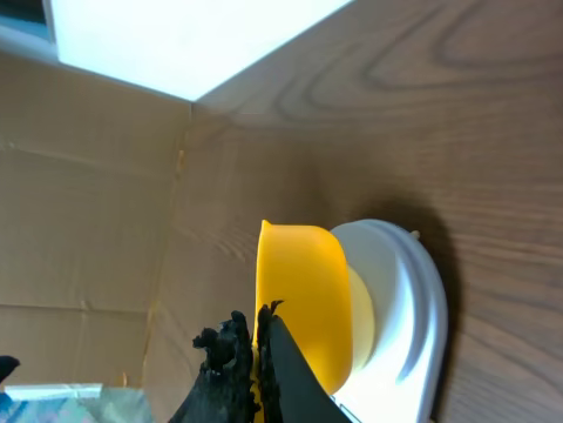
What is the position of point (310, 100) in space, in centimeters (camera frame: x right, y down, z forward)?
(3.7, -14.7, 51.1)

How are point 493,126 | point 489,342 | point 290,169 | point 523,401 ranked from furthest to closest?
1. point 290,169
2. point 493,126
3. point 489,342
4. point 523,401

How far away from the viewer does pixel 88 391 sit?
977mm

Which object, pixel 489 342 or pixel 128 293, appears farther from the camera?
pixel 128 293

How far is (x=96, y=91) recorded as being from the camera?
920 millimetres

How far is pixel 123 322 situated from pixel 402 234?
3.003 feet

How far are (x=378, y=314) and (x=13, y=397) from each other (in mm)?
1028

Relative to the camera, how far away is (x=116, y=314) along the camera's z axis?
994 mm

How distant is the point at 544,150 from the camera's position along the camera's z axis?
0.846ft

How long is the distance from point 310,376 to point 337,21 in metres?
0.503

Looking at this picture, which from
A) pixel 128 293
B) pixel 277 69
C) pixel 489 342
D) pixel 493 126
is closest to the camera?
pixel 489 342

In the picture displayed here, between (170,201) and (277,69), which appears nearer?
(277,69)

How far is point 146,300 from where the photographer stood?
3.372ft

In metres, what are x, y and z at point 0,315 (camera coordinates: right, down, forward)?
(-0.685, 0.255, 0.858)

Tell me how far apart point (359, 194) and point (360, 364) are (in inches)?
6.67

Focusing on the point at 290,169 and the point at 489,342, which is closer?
the point at 489,342

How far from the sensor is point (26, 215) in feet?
2.847

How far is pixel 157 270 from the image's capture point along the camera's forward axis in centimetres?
103.6

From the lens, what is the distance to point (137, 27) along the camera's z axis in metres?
0.636

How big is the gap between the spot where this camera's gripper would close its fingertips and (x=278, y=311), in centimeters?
2.4

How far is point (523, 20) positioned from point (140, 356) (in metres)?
1.088

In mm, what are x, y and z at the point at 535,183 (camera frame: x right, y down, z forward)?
(161, -18, 259)

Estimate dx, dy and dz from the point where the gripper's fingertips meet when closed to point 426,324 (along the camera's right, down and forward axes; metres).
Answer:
(0.111, 0.045, 0.184)

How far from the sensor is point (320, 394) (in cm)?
6.3

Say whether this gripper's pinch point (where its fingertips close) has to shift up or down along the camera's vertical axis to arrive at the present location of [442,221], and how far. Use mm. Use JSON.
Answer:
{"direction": "up", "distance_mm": 27}

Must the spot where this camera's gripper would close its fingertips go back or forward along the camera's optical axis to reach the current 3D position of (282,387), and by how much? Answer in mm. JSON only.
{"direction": "back", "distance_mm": 31}

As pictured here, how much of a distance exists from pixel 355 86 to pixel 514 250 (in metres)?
0.246
